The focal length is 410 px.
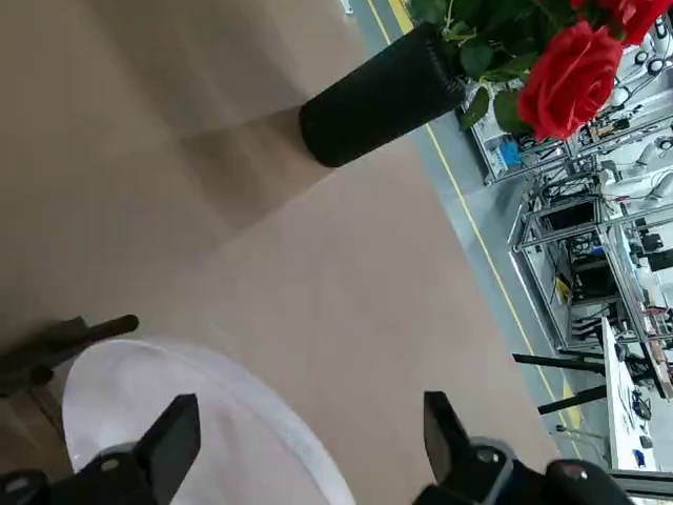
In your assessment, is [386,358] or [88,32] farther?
[386,358]

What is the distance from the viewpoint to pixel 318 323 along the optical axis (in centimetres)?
45.1

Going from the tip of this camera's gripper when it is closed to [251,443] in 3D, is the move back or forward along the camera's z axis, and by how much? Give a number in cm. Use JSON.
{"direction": "forward", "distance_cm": 2.7}

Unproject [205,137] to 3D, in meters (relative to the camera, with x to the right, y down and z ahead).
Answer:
(-0.130, -0.115, 0.399)

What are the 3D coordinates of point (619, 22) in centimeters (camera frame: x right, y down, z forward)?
(25.5, -21.0, 36.7)

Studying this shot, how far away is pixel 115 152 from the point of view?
32.5 cm

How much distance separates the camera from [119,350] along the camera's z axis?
19.3 centimetres

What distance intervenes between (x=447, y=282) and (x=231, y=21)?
0.524 metres

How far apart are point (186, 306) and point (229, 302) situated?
4.3cm

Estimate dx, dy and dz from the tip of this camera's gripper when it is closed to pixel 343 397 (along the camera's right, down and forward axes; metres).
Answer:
(0.015, 0.104, 0.295)

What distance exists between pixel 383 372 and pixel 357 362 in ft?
0.178

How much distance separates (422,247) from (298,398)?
1.229ft

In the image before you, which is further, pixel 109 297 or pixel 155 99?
pixel 155 99

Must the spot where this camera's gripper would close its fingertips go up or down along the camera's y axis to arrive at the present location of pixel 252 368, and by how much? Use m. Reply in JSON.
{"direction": "down", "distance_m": 0.050}

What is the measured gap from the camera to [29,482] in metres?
0.092

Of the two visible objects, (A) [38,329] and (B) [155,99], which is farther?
(B) [155,99]

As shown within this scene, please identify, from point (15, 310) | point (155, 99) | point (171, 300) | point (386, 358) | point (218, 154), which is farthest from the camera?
point (386, 358)

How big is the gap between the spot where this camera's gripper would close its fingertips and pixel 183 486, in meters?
0.106

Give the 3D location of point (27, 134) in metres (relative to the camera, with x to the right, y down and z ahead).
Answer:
(-0.215, -0.084, 0.281)

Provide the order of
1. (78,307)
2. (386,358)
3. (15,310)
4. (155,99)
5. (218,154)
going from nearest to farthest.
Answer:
1. (15,310)
2. (78,307)
3. (155,99)
4. (218,154)
5. (386,358)

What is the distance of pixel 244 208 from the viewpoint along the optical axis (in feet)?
1.359

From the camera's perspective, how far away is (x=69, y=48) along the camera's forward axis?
319 mm

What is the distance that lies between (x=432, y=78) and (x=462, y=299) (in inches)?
17.95

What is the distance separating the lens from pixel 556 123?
1.165ft

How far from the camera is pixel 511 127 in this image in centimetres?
39.4

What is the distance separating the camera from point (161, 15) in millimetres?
396

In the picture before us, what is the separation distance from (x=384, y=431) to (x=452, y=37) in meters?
0.448
